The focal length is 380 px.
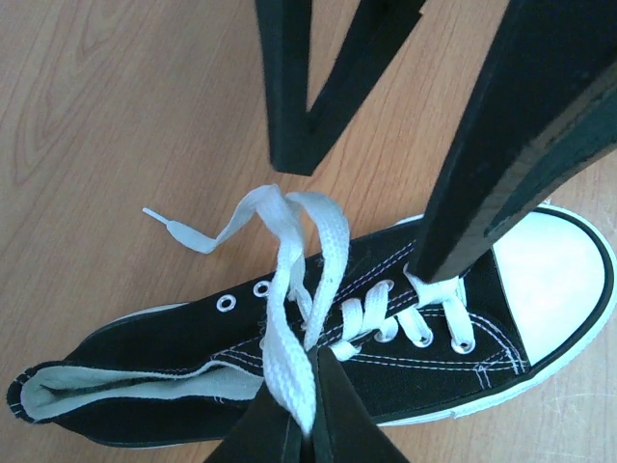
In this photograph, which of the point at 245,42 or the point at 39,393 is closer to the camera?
the point at 39,393

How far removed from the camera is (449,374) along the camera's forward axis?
0.157 meters

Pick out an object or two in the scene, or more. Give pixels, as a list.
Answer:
- white lace [290,319]

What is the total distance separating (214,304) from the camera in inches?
6.66

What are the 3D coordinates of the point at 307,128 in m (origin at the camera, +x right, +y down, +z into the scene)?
(0.001, -0.030, 0.109)

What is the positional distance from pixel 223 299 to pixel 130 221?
9.3 cm

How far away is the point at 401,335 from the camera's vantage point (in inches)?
6.27

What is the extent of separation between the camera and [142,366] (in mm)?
157

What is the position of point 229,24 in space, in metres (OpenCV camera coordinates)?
(-0.051, -0.141, 0.253)

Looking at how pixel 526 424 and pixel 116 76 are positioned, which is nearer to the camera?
pixel 526 424

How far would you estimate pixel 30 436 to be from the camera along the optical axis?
0.196 m

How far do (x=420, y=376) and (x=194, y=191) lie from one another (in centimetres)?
15.7

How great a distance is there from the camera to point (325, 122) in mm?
112

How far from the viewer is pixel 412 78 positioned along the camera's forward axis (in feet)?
0.755

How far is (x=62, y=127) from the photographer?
0.800ft

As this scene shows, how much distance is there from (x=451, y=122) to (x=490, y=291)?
0.110 meters

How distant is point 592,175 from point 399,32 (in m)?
0.162

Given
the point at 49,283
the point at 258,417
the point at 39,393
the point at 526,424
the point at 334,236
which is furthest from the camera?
the point at 49,283
